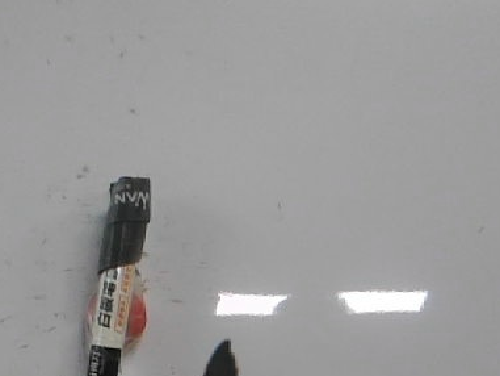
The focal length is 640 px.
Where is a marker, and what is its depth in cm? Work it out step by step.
Position in the image: (129, 216)
Opposite edges: (92, 322), (126, 328)
Span in the image = sqrt((126 - 92)**2 + (328 - 322)**2) = 35 px
True span ~ 1.6 cm
Distance from the camera = focal length * true span / span in the image = 640 * 1.6 / 35 = 29.3 cm
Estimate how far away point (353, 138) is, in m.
0.340
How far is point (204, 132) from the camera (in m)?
0.337
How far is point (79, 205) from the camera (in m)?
0.331
